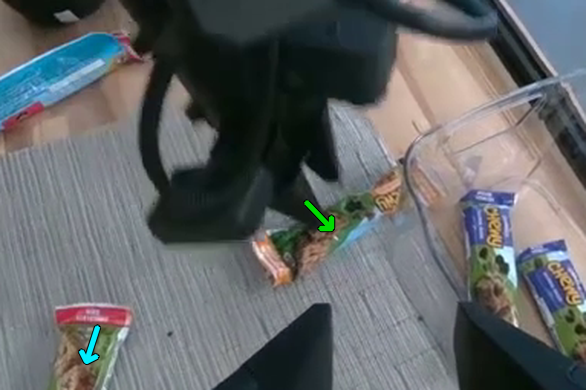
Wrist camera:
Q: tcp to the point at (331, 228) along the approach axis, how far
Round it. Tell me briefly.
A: Roughly 23 centimetres.
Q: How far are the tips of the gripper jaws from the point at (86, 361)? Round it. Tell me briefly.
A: The fingertips are 25 centimetres from the point at (86, 361).
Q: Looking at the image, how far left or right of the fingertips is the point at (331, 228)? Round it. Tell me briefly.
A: Approximately 2 centimetres to the left.
